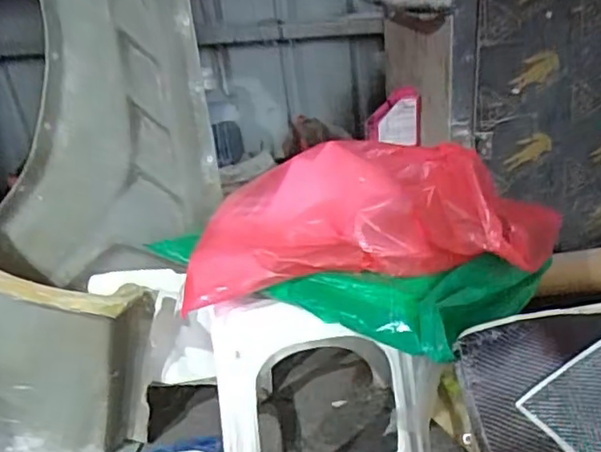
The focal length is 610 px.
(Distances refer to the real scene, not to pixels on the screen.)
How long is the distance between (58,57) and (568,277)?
104.1 centimetres

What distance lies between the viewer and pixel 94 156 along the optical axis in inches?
48.79

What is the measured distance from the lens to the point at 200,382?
126.0 centimetres

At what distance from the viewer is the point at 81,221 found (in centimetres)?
125.6

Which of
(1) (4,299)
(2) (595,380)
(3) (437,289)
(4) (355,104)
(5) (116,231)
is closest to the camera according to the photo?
(2) (595,380)

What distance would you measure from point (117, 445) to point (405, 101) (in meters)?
0.931

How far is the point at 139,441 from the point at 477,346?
2.621ft

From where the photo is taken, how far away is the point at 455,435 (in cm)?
113.7

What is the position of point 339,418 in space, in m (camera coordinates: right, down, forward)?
(0.082, 0.395, 1.250)

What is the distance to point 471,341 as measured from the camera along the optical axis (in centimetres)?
73.7

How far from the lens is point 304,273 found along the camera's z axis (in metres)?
0.832

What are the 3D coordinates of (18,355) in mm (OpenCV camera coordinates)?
(-501, 231, 1150)

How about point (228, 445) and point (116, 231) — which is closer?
point (228, 445)

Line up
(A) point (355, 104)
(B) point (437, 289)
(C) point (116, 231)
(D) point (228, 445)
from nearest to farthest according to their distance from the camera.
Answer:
1. (B) point (437, 289)
2. (D) point (228, 445)
3. (C) point (116, 231)
4. (A) point (355, 104)

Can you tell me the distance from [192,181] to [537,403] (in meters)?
0.803

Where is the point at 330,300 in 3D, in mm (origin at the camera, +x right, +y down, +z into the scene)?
(42, 101, 825)

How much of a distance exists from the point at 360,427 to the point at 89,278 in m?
0.620

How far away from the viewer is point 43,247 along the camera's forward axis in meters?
1.272

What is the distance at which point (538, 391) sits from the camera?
67.0 cm

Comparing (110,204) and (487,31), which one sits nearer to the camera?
(487,31)

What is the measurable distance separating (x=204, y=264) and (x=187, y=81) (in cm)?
49.5

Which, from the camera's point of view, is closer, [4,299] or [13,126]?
[4,299]

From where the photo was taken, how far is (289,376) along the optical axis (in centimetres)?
134.5
